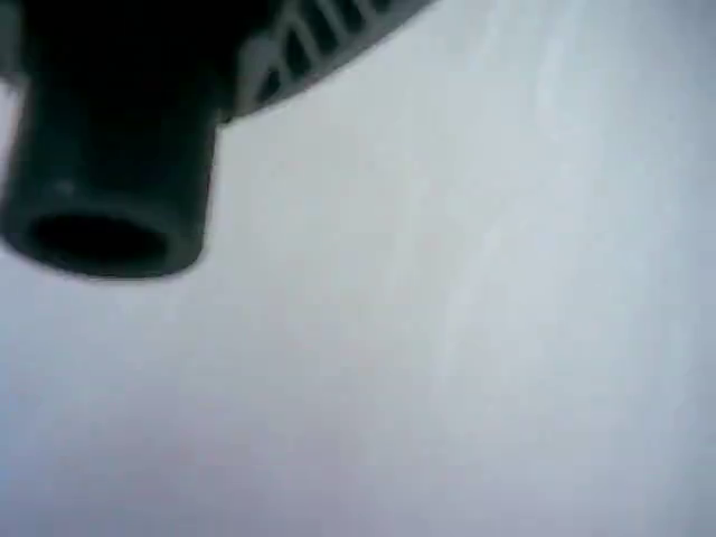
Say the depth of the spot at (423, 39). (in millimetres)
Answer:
218 mm
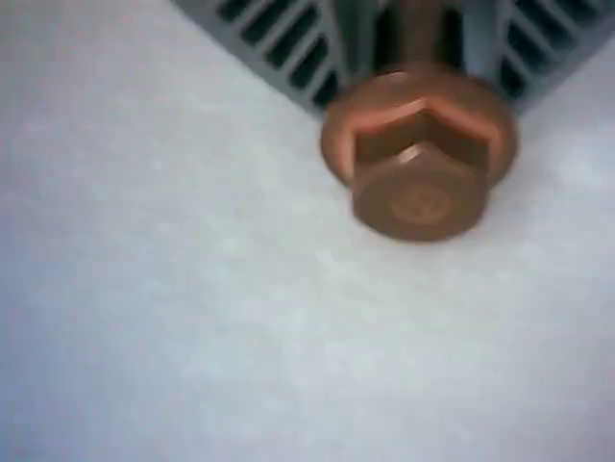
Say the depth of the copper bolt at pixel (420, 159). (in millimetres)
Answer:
62 mm
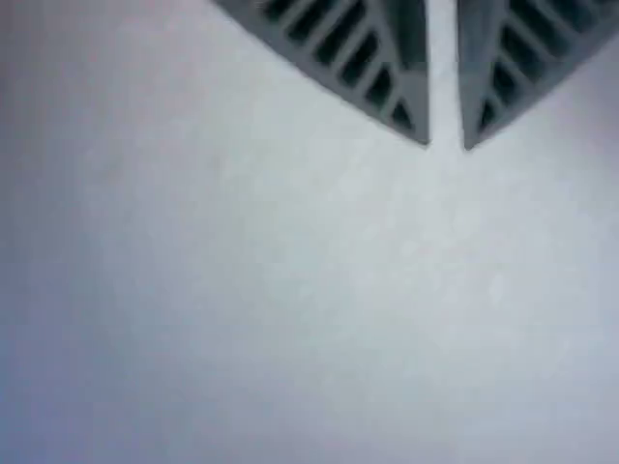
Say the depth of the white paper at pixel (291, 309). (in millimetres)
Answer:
173 mm
